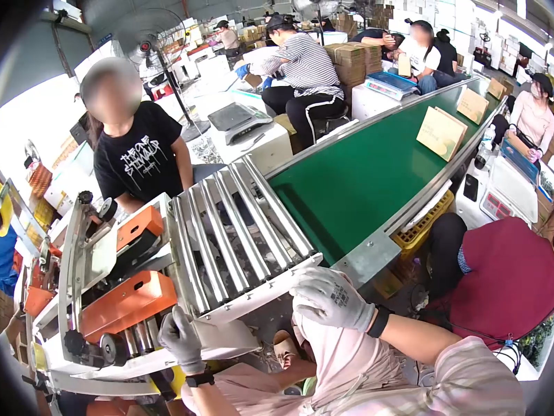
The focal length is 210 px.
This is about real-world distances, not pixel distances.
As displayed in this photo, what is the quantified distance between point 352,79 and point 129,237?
5.794ft

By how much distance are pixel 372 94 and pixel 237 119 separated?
0.939m

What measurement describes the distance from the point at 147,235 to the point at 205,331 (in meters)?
0.320

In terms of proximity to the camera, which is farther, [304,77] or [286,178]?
[304,77]

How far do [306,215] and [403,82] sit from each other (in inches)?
52.04

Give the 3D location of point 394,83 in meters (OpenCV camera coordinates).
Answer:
(0.812, -0.900, 1.154)

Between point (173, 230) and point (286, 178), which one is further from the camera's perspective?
point (286, 178)

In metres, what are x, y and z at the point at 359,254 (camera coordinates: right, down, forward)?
(0.230, 0.130, 0.558)

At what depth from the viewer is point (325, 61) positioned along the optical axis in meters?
1.103

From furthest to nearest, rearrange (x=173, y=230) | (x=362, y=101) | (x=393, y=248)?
(x=362, y=101), (x=173, y=230), (x=393, y=248)

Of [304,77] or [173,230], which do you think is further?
[304,77]

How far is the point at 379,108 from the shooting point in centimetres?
124.5

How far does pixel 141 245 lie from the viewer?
54.1 cm

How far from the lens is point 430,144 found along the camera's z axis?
0.698 meters

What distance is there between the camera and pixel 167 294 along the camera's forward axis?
1.426 feet

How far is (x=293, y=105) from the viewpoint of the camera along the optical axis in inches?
42.25

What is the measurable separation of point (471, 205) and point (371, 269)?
60.3 centimetres

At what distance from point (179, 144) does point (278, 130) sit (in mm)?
566

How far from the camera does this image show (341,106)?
1433mm

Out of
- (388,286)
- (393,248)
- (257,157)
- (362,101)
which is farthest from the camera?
(362,101)

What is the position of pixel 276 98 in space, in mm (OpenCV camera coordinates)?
(-18, -774, 1370)

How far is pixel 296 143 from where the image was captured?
1.233 m

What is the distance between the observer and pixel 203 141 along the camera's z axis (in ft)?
6.002
